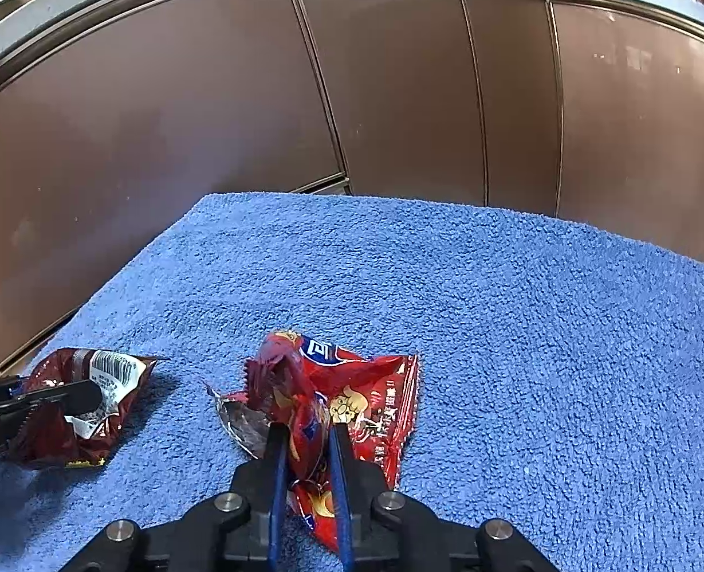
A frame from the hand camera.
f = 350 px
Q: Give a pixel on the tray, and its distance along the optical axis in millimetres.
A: Not in the image.
